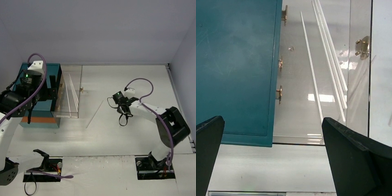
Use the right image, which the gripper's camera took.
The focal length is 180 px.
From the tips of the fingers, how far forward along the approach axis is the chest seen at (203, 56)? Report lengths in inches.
Close to 4.9 in.
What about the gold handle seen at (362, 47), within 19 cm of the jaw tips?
No.
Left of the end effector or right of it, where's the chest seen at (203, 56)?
Left, no doubt.
